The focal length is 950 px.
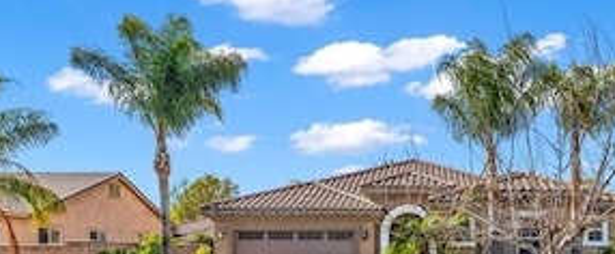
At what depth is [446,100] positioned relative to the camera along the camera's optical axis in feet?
78.3

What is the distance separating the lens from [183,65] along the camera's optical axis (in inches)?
1066

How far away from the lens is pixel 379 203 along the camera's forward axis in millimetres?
29523

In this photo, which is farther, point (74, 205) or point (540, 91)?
point (74, 205)

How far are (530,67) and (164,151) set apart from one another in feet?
36.0

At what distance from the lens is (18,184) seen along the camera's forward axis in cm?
2780

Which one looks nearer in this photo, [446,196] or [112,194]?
[446,196]

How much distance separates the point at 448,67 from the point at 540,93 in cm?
250

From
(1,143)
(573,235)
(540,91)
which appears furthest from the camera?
(1,143)

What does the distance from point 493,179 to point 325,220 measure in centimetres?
856

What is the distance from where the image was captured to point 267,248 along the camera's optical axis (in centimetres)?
2984

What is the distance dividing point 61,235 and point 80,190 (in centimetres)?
183

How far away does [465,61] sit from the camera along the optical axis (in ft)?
76.2

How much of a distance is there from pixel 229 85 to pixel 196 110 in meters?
1.19

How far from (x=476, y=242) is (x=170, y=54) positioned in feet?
32.3

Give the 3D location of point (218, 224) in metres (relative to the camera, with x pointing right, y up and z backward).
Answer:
(-2.68, -3.00, -30.02)

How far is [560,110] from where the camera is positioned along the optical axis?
19166mm

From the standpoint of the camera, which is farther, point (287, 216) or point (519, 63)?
point (287, 216)

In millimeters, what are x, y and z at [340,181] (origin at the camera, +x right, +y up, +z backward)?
(1152, -1855, -32404)

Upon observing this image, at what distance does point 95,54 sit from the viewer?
90.9 feet

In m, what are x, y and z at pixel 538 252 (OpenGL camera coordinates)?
(3.86, -2.11, -15.61)

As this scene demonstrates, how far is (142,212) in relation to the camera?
1745 inches

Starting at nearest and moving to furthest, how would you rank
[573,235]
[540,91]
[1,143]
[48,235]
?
[573,235]
[540,91]
[1,143]
[48,235]
